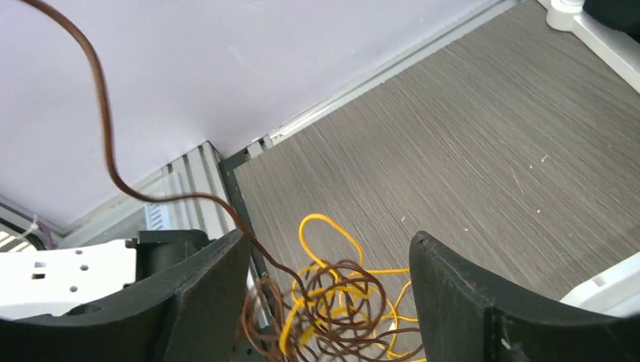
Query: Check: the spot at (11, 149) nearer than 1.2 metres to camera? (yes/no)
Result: Yes.
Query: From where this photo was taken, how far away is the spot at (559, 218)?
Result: 37.1 centimetres.
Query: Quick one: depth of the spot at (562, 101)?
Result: 44.6 centimetres.
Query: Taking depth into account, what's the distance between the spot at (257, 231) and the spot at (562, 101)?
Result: 40.1 centimetres.
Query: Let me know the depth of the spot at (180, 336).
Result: 8.4 centimetres.
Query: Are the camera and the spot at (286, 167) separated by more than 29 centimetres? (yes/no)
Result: Yes.
